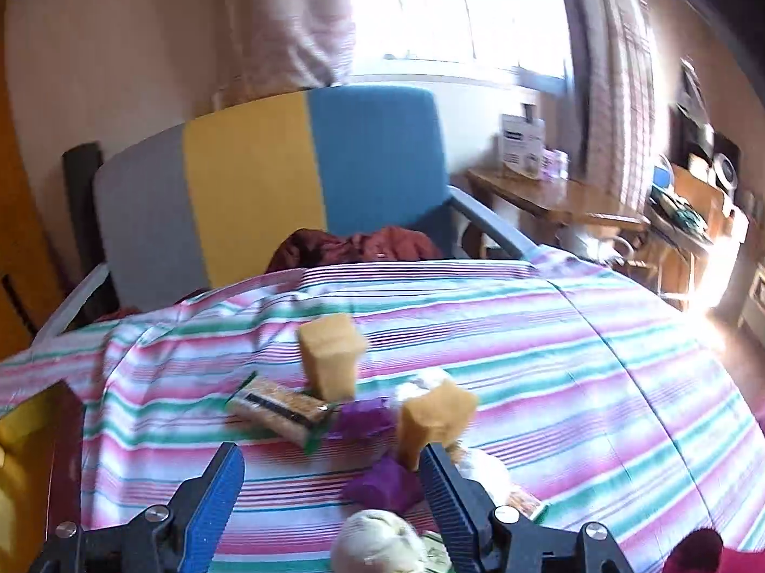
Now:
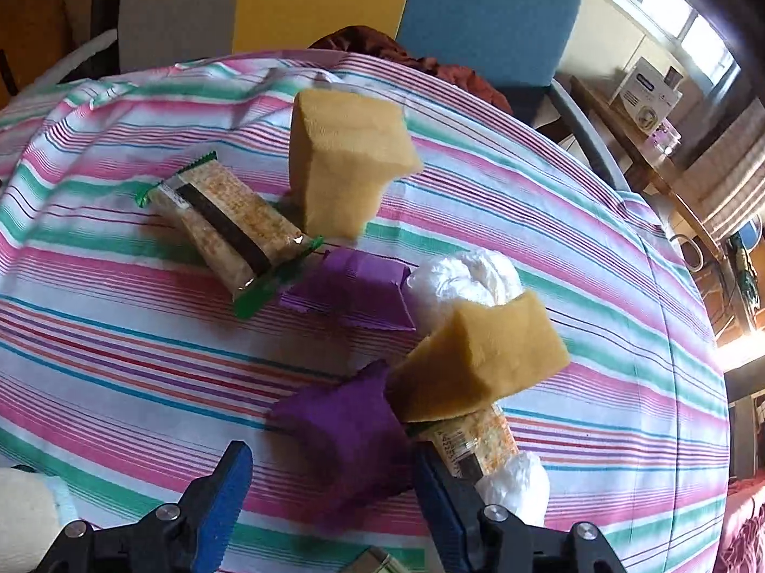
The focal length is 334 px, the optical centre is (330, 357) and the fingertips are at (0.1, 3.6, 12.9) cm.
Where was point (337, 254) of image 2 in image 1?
[346, 407]
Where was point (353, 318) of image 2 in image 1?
[365, 432]
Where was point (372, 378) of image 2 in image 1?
[385, 458]
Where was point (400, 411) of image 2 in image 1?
[407, 468]
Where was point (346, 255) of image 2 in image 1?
[350, 406]
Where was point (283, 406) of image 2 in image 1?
[346, 489]
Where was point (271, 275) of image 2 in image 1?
[317, 429]
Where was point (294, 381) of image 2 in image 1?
[349, 477]
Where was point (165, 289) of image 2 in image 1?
[258, 454]
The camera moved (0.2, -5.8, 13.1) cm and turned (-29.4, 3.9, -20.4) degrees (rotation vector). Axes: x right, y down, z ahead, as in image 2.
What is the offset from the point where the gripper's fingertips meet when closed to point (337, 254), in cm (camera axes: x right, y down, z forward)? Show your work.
In image 1: (346, 407)
Lens distortion: too large to triangulate
Estimated depth ≈ 14.4 cm
Right of the camera ≈ 0.3 cm
Down from the camera ≈ -4.6 cm
From the fingertips = (right, down, depth) - fingertips = (0.3, -4.6, 14.4) - (0.1, 3.6, 12.9) = (0.2, -8.2, 1.5) cm
Would the fingertips close on that exact spot? no
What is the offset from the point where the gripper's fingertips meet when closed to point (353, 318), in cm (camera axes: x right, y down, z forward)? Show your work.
In image 1: (365, 432)
Lens distortion: small
Corrected for the turn = (365, 432) rotated by (29.4, -3.9, 20.4) degrees = (345, 264)
Disparity in y = 264 - 318 = -54 px
Pixels from centre = 264 - 357 = -93 px
Depth = (focal length * move down - pixels from centre * move ahead) / disparity = (334 * (-5.8) - (-93) * 13.1) / (-54) = (-1937.2 - (-1218.3)) / (-54) = -718.9 / (-54) = 13.3 cm
Right of the camera = (x - centre x) * depth / focal length = (353 - 330) * 13.3 / 334 = 0.9 cm
Down from the camera = (y - centre y) * depth / focal length = (318 - 357) * 13.3 / 334 = -1.6 cm
From the fingertips = (right, down, depth) - fingertips = (0.9, -1.6, 13.3) - (0.1, 3.6, 12.9) = (0.8, -5.2, 0.4) cm
Would the fingertips close on that exact spot? no
